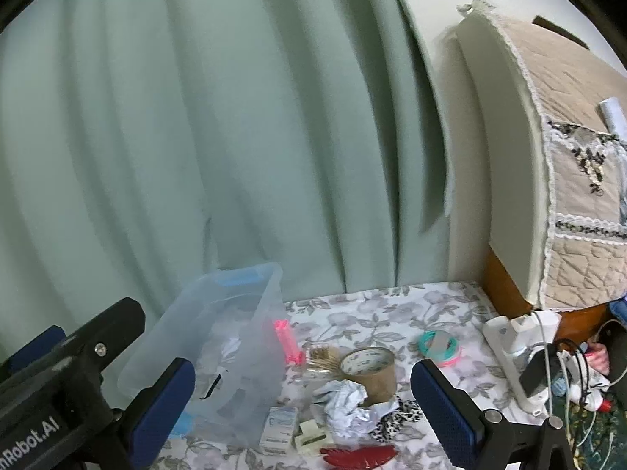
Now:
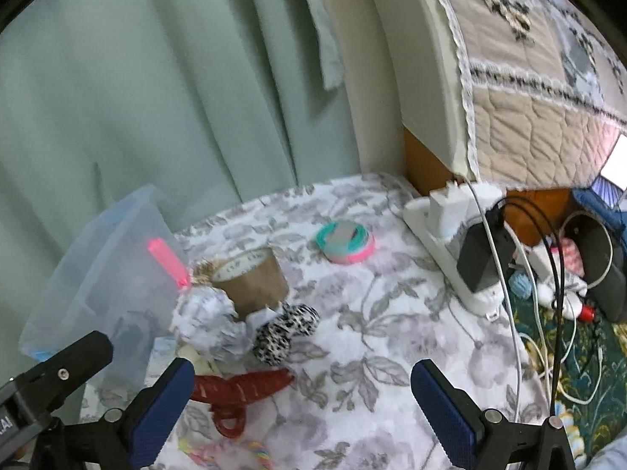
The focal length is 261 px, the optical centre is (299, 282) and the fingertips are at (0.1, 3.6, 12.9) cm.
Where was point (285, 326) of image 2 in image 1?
[406, 417]
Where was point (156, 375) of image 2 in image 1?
[274, 440]
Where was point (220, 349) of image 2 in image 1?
[351, 428]
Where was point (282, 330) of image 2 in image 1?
[400, 418]
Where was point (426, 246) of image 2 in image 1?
[498, 358]
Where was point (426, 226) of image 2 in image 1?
[500, 342]
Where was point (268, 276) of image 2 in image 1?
[390, 376]
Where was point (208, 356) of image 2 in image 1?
[340, 433]
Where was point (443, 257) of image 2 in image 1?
[509, 369]
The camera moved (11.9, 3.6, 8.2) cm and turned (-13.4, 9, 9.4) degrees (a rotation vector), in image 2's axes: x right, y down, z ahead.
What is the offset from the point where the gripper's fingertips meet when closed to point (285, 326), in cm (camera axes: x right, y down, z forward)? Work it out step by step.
Same point in image 1: (406, 417)
Lens distortion: too large to triangulate
Depth ~ 24.1 cm
Right of the camera = (x - centre x) * depth / focal length = (285 - 299) * 24.1 / 261 = -1.3 cm
Down from the camera = (y - centre y) * depth / focal length = (326 - 282) * 24.1 / 261 = 4.1 cm
Offset = (right, down, depth) - fingertips = (-1.3, 4.1, 24.1) - (0.1, 3.6, 12.9) = (-1.4, 0.5, 11.2) cm
Would closing now pinch that exact spot? no
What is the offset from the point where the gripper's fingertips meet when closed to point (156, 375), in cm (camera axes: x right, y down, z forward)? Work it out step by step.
Same point in image 1: (274, 440)
Lens distortion: too large to triangulate
Depth ~ 27.2 cm
Right of the camera ~ -17.8 cm
Down from the camera ~ 11.5 cm
Offset = (right, down, depth) - fingertips = (-17.8, 11.5, 27.2) - (0.1, 3.6, 12.9) = (-17.9, 7.9, 14.3) cm
Would closing now pinch that exact spot? no
